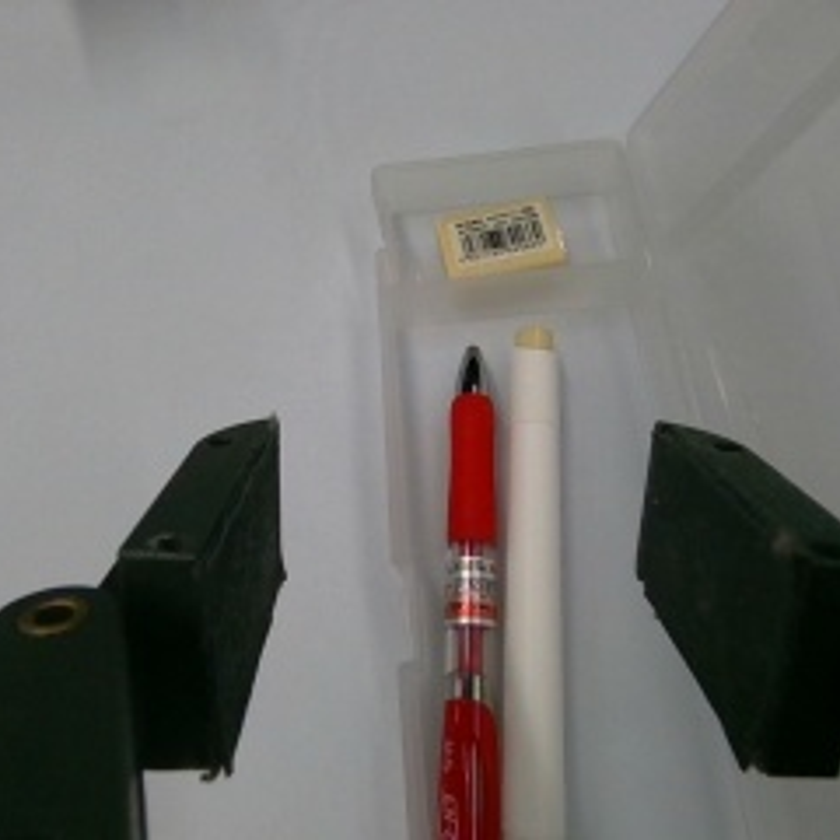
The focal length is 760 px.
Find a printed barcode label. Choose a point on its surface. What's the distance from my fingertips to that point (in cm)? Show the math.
Where the fingertips would meet: pixel (447, 464), depth ≈ 11.2 cm
Printed barcode label: pixel (505, 236), depth ≈ 21.0 cm
Ahead = object depth - fingertip depth = 21.0 - 11.2 = 9.8 cm
Right of the fingertips ≈ 2.4 cm
Down from the fingertips ≈ -5.7 cm
Straight-line distance = √(ahead² + right² + down²) = √(9.8² + 2.4² + (-5.7)²) = 11.6 cm
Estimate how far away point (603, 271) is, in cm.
21.6
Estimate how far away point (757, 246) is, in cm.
17.2
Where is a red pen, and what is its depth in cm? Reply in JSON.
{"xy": [474, 614], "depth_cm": 16.9}
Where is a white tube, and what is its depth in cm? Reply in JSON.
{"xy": [533, 589], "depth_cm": 17.5}
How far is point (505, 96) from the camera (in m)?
0.251
